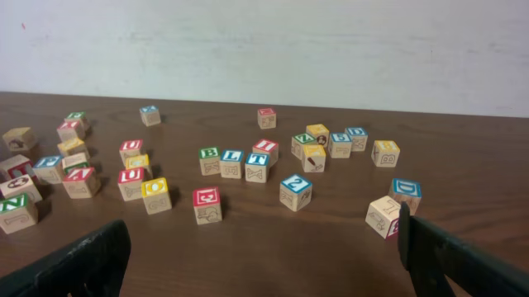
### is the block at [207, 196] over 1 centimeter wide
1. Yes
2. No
1. Yes

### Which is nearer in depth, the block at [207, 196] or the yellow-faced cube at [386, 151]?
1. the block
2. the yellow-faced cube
1. the block

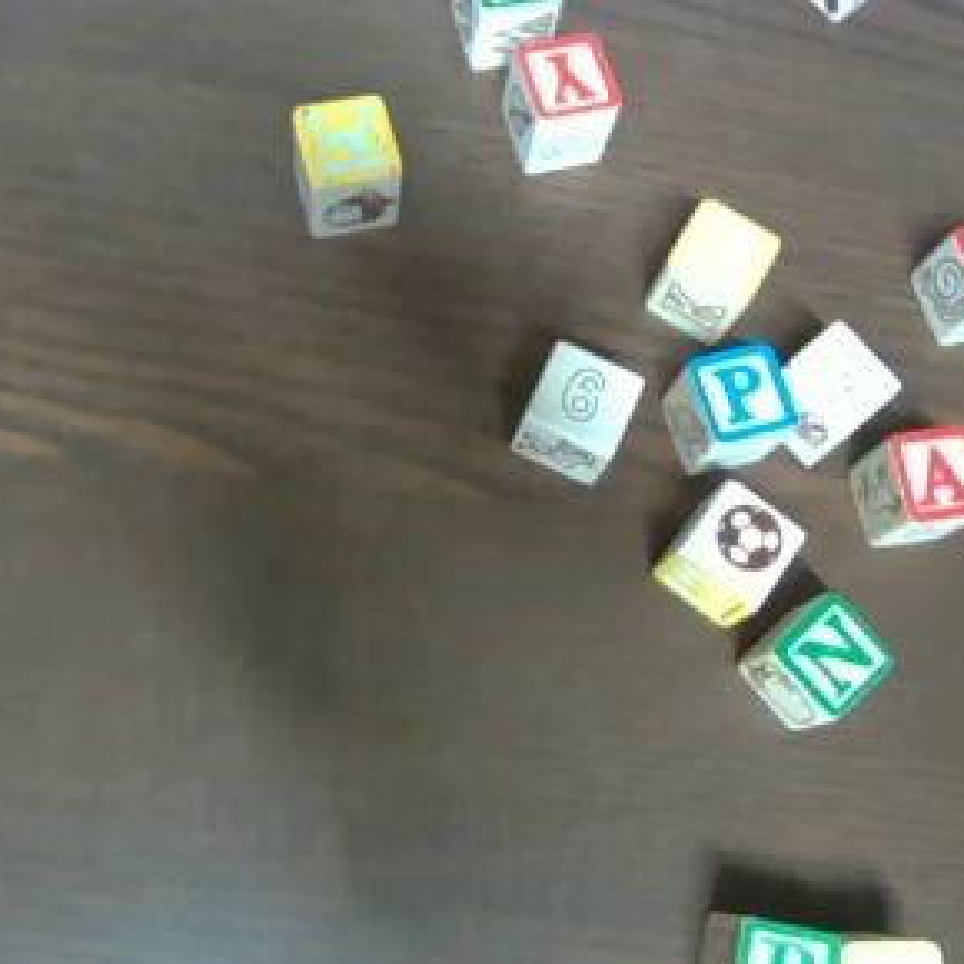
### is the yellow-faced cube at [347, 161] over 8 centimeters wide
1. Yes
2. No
2. No

